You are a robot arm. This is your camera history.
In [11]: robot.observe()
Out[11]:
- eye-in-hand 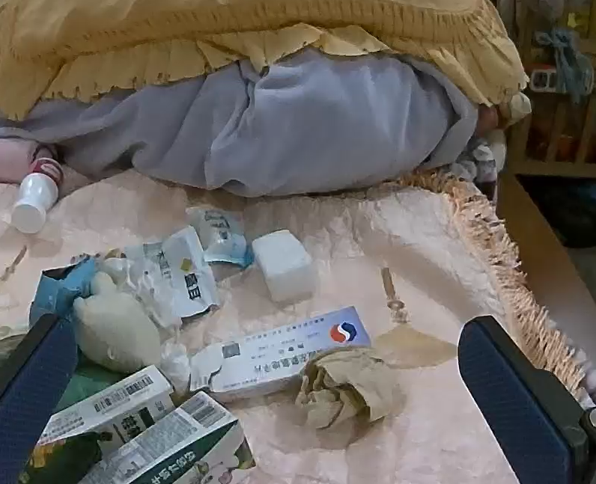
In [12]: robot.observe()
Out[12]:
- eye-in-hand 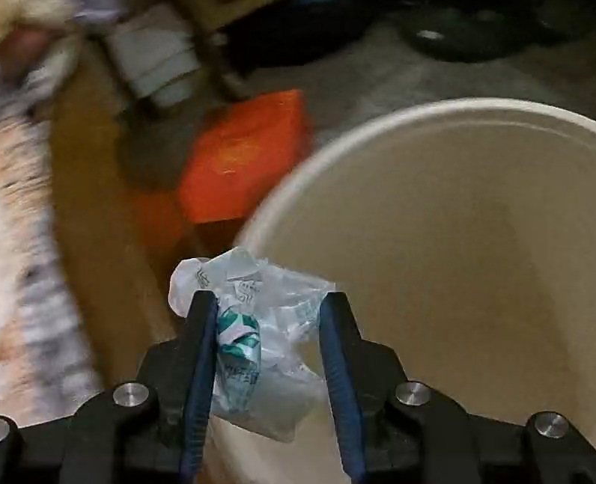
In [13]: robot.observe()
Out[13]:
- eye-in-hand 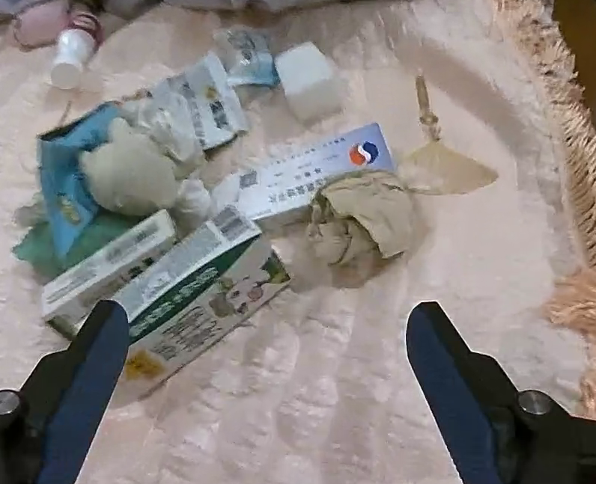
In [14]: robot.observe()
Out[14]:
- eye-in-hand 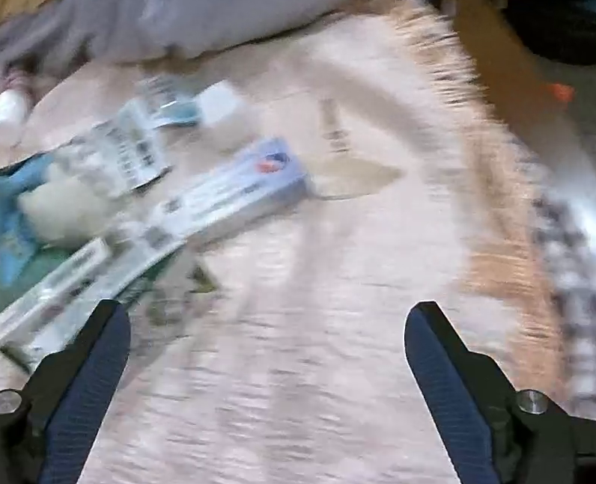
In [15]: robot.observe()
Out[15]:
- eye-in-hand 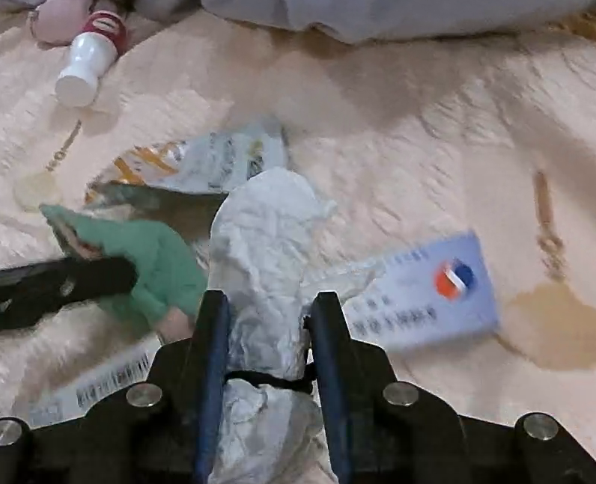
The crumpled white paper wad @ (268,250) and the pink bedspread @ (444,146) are 173 millimeters apart.
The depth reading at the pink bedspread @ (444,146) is 251 millimeters.
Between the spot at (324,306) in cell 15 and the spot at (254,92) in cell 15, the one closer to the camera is the spot at (324,306) in cell 15.
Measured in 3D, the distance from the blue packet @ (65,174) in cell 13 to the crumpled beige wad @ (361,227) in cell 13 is 181 millimeters.
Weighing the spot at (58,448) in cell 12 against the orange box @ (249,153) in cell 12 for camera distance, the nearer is the spot at (58,448) in cell 12.
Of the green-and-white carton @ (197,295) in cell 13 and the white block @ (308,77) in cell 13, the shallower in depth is the green-and-white carton.
